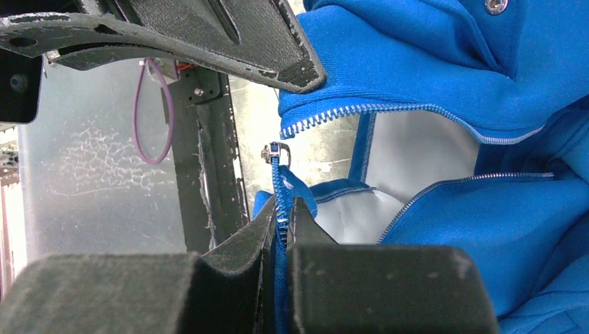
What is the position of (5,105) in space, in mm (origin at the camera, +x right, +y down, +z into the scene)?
(-147, -30, 149)

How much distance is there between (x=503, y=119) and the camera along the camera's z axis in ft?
0.485

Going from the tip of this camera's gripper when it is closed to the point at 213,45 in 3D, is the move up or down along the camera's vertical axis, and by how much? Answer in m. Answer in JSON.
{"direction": "up", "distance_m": 0.065}

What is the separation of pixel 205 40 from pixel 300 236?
0.083 meters

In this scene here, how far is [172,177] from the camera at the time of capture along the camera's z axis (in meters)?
0.500

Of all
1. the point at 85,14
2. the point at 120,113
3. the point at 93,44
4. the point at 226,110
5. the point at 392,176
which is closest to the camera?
the point at 85,14

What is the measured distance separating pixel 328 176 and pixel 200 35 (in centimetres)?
32.7

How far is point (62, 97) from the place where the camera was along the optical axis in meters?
0.589

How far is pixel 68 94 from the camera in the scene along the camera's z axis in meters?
0.585

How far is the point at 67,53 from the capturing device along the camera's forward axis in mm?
131

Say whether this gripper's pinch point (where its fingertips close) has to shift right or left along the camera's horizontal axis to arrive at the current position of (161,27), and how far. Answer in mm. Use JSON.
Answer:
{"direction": "left", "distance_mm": 47}

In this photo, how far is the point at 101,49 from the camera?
13.2 cm

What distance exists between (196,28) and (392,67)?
8.3cm

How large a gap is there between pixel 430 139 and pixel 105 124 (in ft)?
1.818

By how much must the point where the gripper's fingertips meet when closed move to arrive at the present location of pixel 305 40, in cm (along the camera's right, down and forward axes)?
(0.8, -6.7, -3.2)

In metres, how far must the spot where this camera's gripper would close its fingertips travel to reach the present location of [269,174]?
0.305

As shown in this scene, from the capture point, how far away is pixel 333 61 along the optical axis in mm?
127

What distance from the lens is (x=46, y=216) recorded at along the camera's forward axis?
0.585 m

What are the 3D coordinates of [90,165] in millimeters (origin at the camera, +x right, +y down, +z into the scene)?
(-391, -1, 557)

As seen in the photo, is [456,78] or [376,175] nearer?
[456,78]

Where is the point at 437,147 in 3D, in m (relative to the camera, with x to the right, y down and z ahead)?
(0.175, -0.023, 0.383)

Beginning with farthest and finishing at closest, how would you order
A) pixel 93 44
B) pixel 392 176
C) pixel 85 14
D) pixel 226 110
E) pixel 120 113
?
pixel 120 113 → pixel 226 110 → pixel 392 176 → pixel 93 44 → pixel 85 14

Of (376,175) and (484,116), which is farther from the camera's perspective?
(376,175)

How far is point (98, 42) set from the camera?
129 mm

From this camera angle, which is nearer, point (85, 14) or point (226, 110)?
point (85, 14)

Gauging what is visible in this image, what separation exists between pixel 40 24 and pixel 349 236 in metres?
0.266

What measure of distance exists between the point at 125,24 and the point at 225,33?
0.114 feet
